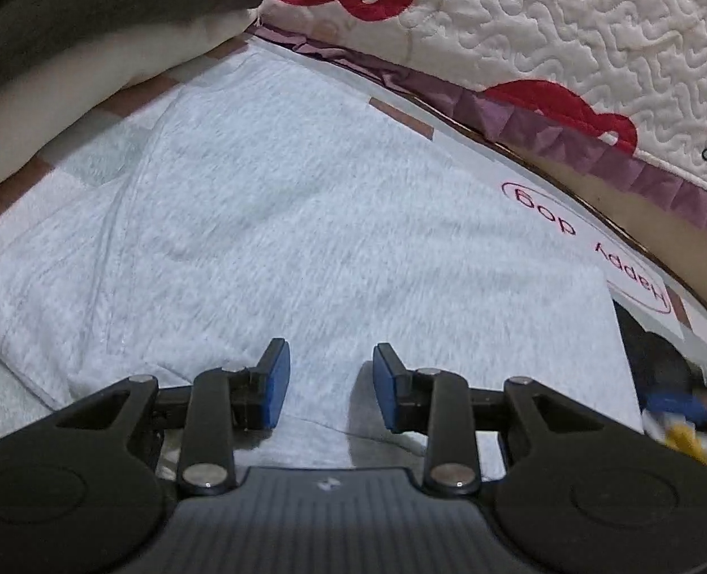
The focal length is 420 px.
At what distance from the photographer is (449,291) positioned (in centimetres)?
21.0

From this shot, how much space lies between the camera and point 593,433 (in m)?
0.069

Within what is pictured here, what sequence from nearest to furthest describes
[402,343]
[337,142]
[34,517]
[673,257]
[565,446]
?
[34,517] → [565,446] → [402,343] → [337,142] → [673,257]

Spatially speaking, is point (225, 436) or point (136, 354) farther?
point (136, 354)

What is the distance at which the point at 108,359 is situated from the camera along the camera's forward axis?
0.404 feet

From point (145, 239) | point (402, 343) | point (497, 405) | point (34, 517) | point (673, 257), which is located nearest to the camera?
point (34, 517)

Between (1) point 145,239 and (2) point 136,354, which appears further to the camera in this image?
(1) point 145,239

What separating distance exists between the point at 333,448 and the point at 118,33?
23.6cm

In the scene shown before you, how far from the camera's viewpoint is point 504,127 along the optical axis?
0.420 metres

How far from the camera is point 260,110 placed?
0.233 meters

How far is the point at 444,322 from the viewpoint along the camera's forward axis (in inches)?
7.73

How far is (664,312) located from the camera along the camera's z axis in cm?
38.5

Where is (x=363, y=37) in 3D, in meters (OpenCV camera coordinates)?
(0.014, -0.258, 0.384)

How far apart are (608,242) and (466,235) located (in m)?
0.288

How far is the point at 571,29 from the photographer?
32.7 centimetres

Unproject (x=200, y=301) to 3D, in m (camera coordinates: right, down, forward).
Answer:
(-0.058, 0.006, 0.154)

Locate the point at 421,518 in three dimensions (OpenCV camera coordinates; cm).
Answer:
(1.1, 3.5, 5.6)

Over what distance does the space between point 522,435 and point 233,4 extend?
35.5 centimetres

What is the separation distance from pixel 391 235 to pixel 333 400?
98 millimetres

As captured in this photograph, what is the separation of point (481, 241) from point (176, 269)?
172mm

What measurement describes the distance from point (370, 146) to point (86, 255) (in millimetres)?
180

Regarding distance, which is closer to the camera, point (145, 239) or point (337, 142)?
point (145, 239)

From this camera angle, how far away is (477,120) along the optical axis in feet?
1.380
